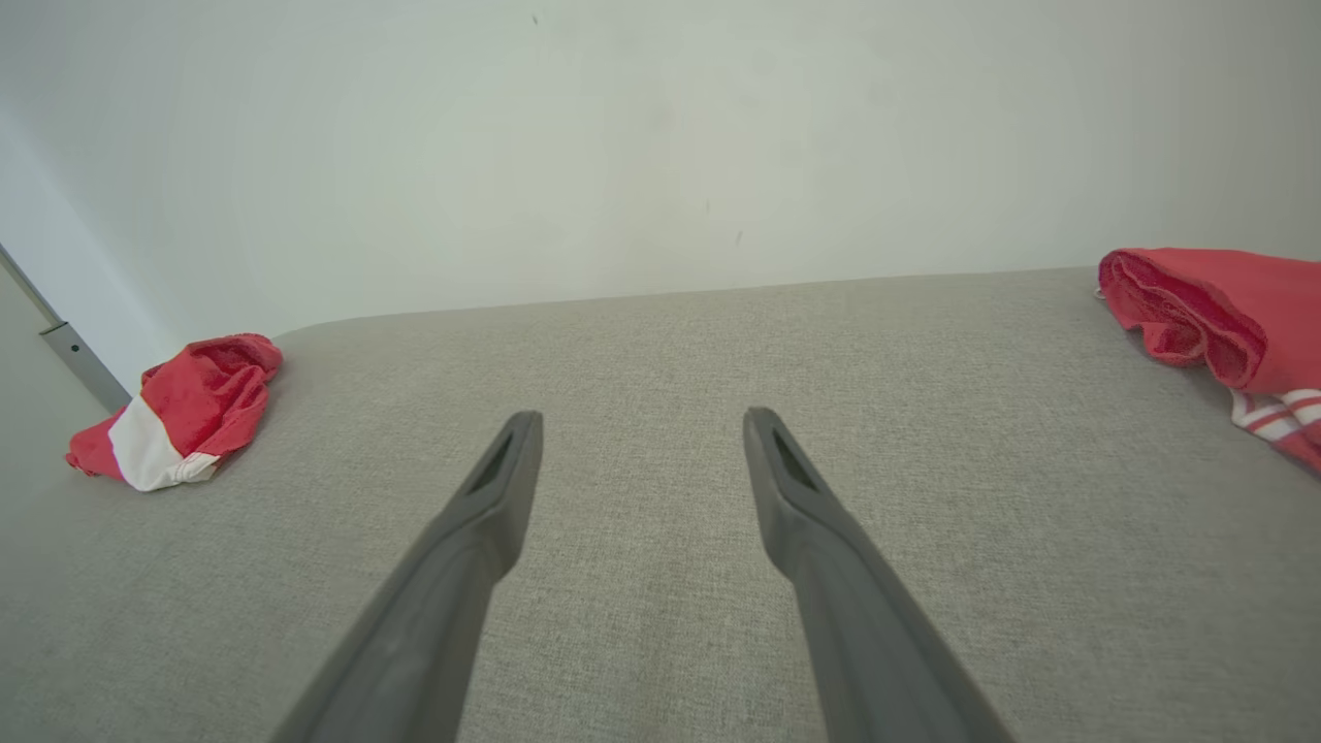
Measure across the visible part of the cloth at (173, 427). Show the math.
Real size ~ 14.7 cm
Opposite edges: (117, 478), (270, 341)
Size in pixels = sqrt((270 - 117)**2 + (478 - 341)**2) = 205 px
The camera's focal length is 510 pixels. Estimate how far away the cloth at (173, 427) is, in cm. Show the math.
Distance from the camera = focal length * real size / size in pixels = 510 * 14.7 / 205 = 36.6 cm
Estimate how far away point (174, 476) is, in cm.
31.5
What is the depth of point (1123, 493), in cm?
19.6
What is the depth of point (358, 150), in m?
0.644
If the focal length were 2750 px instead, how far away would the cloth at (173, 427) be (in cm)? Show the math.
Distance from the camera = focal length * real size / size in pixels = 2750 * 14.7 / 205 = 197.2 cm
